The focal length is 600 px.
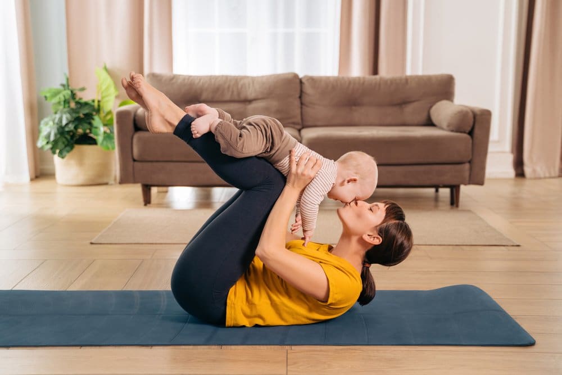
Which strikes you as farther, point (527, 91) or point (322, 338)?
point (527, 91)

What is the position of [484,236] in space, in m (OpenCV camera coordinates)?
(1.08, 0.26, 3.18)

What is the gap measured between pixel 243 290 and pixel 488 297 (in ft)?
3.03

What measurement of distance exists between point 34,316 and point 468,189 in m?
3.54

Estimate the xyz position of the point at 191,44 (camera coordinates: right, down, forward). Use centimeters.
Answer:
(-78, -125, 522)

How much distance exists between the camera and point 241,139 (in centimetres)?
169

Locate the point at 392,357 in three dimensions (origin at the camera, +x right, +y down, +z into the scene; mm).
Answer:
(322, 490, 1730)

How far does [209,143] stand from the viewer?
1755 millimetres

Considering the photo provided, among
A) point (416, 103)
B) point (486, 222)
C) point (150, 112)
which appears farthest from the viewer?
point (416, 103)

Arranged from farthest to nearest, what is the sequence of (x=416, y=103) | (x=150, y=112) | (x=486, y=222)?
1. (x=416, y=103)
2. (x=486, y=222)
3. (x=150, y=112)

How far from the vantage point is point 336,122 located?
14.6 ft

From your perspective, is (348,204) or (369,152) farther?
(369,152)

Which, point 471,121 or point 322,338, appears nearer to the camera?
point 322,338

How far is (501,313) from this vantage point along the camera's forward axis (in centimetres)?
203

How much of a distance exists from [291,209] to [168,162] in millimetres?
2315

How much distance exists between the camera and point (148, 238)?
3.14 metres

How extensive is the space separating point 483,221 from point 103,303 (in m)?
2.30

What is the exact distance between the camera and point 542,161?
17.0 feet

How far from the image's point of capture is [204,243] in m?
1.78

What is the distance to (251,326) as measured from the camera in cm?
191

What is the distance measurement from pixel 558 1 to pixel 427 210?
243 cm

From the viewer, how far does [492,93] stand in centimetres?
518

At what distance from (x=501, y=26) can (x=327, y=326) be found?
4.03 metres
